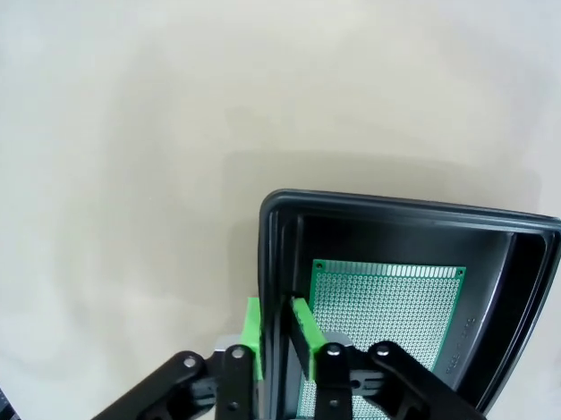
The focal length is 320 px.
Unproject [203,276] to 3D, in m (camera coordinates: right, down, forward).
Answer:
(-0.035, 0.031, 0.144)

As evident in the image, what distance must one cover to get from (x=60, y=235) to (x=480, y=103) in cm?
21.5

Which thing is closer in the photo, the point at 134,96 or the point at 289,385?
the point at 134,96

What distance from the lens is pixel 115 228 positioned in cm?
13.8

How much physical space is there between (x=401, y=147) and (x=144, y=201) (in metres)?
0.114

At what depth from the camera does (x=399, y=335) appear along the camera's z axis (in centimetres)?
15.3

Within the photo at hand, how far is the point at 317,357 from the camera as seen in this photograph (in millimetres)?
98

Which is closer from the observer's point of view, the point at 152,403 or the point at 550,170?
the point at 152,403

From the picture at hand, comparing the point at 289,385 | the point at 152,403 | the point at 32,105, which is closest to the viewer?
the point at 152,403

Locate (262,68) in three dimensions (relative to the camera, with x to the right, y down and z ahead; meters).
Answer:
(-0.007, -0.057, 0.122)

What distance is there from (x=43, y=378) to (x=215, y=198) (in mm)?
194

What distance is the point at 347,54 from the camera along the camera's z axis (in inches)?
4.77

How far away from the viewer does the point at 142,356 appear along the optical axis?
0.157 meters

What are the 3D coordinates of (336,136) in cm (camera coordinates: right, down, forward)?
(2.3, -3.0, 13.0)

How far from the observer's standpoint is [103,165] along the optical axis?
5.16 inches

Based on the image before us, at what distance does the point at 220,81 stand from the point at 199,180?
4.2cm

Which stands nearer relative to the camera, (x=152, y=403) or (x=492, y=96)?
(x=152, y=403)

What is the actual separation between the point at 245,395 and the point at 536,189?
17.1 cm

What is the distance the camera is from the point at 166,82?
0.123 metres

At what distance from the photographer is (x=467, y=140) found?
0.131m

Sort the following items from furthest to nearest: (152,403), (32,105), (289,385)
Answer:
(289,385) → (32,105) → (152,403)

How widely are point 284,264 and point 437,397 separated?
0.080 metres

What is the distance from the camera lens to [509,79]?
123 mm
